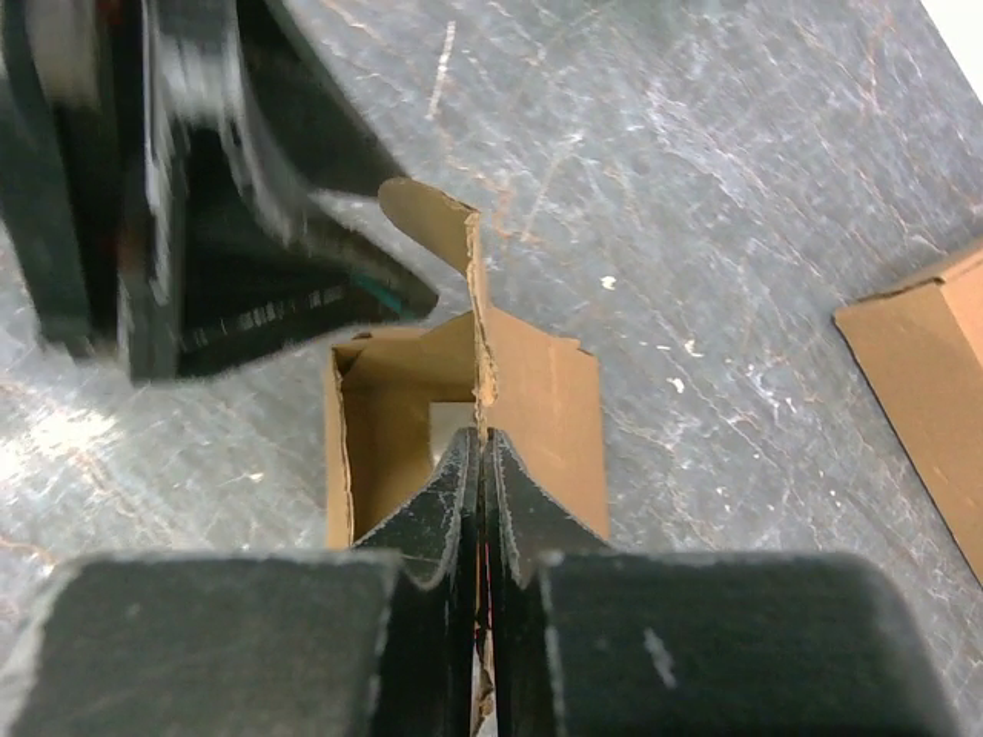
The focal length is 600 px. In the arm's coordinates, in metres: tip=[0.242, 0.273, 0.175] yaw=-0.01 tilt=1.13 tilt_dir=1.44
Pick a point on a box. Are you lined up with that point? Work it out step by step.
Box: at (913, 337)
Going straight down, the gripper lands at: (404, 478)
Offset right in the image ≈ 0.287 m
Offset up in the image ≈ 0.078 m
Image right, in the arm's axes = (cos(yaw), sin(yaw)) = (cos(-0.01), sin(-0.01)) = (1.000, -0.010)
Image up, in the arm's axes = (-sin(yaw), cos(yaw)) = (0.010, 1.000)
Move = offset right × image right + offset up × image up = 0.287 × (1.000, -0.010) + 0.078 × (0.010, 1.000) = (0.288, 0.075) m
Goal = tip + move = (0.242, 0.273) + (0.288, 0.075) = (0.530, 0.348) m
Distance to move = √(0.288² + 0.075²) = 0.298 m
Lined up (within 0.02 m)? 0.298 ≥ 0.02, so no
